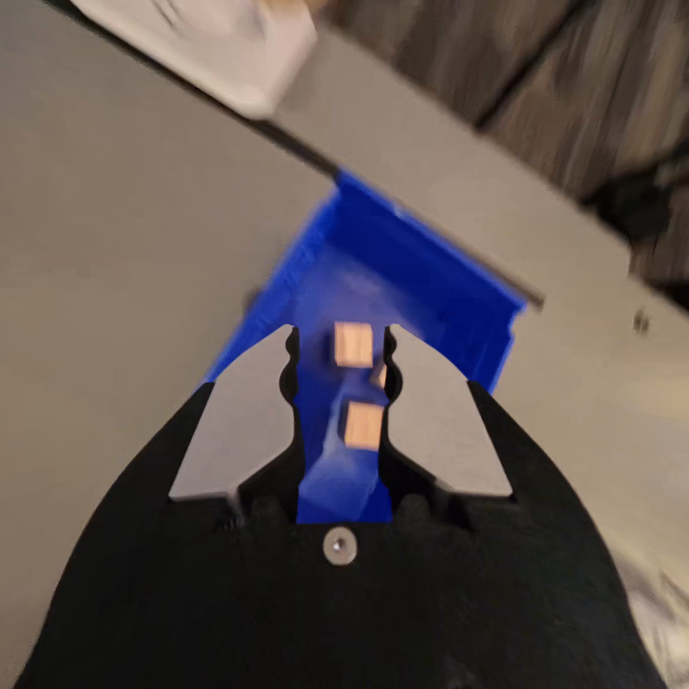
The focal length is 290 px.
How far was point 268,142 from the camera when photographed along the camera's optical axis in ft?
1.11

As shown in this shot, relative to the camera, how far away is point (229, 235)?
1.048ft

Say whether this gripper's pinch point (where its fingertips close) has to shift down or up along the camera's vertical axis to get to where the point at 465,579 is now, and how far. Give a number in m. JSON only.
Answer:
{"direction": "down", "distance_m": 0.044}

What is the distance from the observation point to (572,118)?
4.736 feet

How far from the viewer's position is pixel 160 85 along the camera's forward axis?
31.4 centimetres

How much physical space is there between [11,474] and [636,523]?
78.1 centimetres

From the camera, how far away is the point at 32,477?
26.0 centimetres

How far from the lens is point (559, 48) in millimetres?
1467

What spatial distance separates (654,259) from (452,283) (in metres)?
1.92

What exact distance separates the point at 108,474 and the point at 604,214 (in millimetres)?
2006

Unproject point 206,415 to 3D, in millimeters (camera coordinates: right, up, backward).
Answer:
(-39, -20, -82)

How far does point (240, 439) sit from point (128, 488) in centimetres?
2.4

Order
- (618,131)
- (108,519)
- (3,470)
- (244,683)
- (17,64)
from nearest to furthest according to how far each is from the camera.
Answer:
1. (244,683)
2. (108,519)
3. (3,470)
4. (17,64)
5. (618,131)

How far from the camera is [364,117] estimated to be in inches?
14.50

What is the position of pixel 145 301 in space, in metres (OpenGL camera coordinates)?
(-0.202, 0.044, -0.295)

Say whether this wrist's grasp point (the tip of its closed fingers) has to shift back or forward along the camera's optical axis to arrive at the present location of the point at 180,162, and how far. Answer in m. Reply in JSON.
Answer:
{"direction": "forward", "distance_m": 0.168}

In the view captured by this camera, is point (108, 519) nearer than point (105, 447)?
Yes

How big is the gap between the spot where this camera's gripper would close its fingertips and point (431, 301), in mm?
230

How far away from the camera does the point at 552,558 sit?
0.05 meters

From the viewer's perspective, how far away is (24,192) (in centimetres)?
27.8

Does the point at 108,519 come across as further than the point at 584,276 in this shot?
No

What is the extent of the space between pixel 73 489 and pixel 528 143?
74.79 inches

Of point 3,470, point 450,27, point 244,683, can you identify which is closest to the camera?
point 244,683

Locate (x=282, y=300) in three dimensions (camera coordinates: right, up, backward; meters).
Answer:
(-0.061, 0.043, -0.285)

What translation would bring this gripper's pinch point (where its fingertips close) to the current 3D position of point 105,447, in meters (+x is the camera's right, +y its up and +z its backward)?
(-0.226, -0.104, -0.130)

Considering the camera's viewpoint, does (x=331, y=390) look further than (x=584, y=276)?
No

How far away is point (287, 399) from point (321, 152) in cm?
35.5
